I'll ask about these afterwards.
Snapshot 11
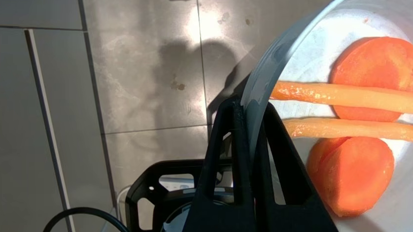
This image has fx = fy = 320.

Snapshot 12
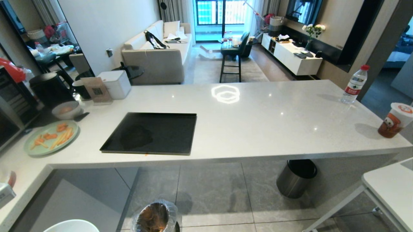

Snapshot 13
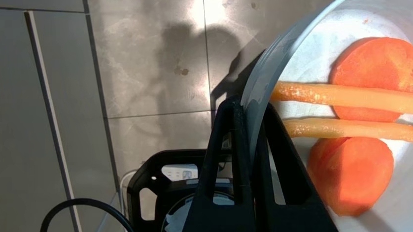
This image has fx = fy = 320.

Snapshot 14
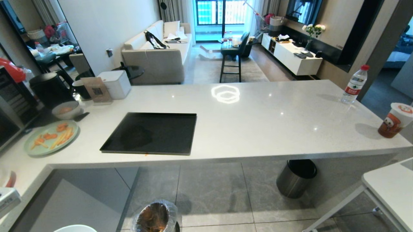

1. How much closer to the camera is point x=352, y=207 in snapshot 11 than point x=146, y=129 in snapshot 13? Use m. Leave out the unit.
0.961
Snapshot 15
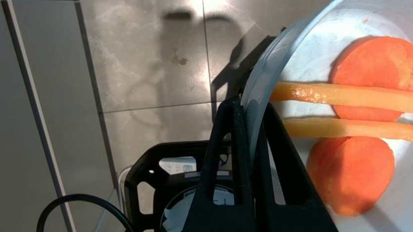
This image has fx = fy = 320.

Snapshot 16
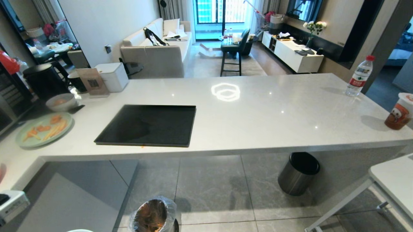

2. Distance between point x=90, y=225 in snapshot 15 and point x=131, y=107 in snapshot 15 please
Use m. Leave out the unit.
0.409
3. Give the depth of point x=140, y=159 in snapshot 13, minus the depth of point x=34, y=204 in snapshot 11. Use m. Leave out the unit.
0.580
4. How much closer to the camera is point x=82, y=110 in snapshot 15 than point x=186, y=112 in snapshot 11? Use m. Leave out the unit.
0.276
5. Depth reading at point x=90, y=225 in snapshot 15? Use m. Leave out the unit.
0.846
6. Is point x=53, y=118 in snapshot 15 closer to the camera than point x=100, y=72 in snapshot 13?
Yes
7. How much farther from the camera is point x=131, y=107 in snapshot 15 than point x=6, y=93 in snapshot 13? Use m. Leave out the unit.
0.545
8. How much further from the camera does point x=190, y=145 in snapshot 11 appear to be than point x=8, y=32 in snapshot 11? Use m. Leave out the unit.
0.594
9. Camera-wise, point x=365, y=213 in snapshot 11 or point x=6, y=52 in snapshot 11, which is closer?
point x=365, y=213 in snapshot 11
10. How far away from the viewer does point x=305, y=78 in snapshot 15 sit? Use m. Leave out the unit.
0.192
